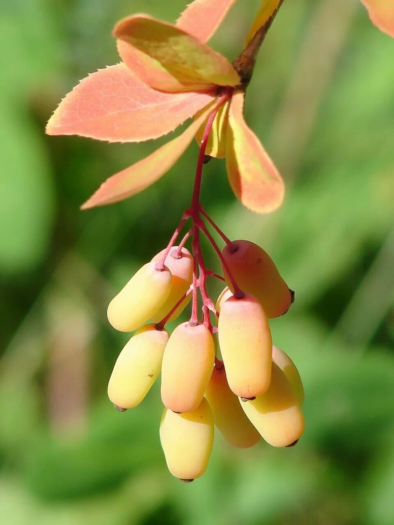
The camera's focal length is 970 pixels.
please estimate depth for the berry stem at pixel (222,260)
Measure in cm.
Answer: 9.7
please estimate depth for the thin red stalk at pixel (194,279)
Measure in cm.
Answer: 9.9
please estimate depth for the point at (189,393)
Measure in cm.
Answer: 9.6
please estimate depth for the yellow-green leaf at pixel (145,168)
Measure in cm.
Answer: 8.5
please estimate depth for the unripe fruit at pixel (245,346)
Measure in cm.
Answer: 9.3
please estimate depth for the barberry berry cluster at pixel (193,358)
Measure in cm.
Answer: 9.6
